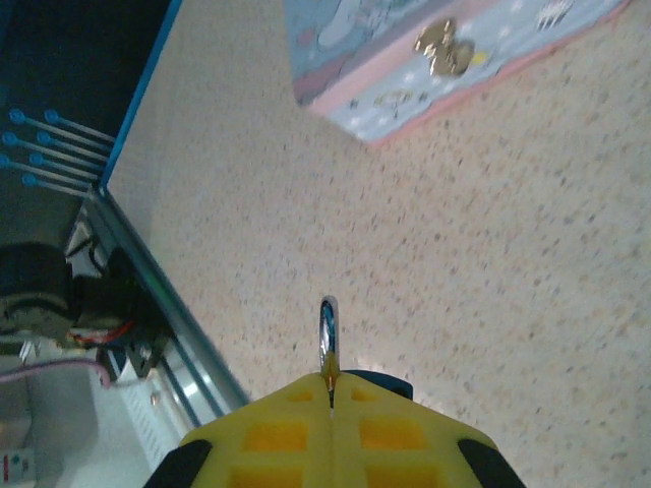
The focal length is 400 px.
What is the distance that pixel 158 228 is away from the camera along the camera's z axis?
0.493 m

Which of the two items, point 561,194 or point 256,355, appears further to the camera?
point 256,355

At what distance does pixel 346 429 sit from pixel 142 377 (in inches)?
17.22

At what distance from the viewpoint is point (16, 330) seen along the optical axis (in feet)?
1.238

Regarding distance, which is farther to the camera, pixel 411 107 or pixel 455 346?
pixel 411 107

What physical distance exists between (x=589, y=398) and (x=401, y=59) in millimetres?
189

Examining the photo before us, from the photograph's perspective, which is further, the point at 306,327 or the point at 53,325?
the point at 53,325

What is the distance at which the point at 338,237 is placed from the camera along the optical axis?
0.298 metres

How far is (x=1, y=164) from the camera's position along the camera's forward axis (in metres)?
0.607

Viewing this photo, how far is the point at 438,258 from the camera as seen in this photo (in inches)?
9.55

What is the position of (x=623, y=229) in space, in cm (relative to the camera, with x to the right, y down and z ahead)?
(13.9, -0.9, 18.5)

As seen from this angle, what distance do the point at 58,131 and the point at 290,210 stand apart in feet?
1.715

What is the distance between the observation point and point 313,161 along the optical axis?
0.332 meters

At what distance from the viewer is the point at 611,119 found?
0.196 meters

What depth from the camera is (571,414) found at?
0.184m

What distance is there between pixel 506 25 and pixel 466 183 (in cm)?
8.4

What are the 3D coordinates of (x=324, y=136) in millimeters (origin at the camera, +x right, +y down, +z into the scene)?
(-2, -92, 328)

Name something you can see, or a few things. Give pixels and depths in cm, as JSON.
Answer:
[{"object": "padlock", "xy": [327, 330], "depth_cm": 9.7}]
